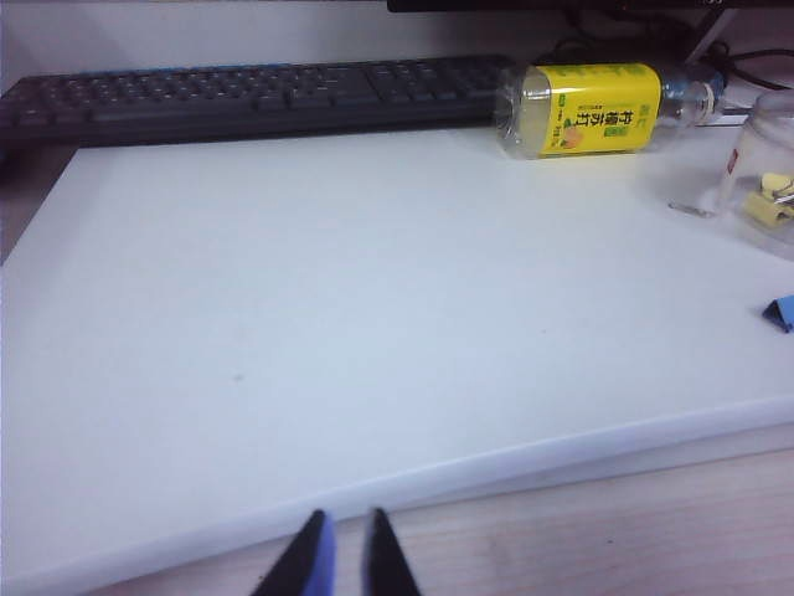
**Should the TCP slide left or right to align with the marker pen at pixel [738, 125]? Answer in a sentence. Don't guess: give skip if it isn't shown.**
skip

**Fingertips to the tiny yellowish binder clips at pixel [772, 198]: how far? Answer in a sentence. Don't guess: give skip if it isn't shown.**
The tiny yellowish binder clips at pixel [772, 198] lies roughly 0.34 meters from the fingertips.

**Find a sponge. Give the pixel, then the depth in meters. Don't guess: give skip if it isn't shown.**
skip

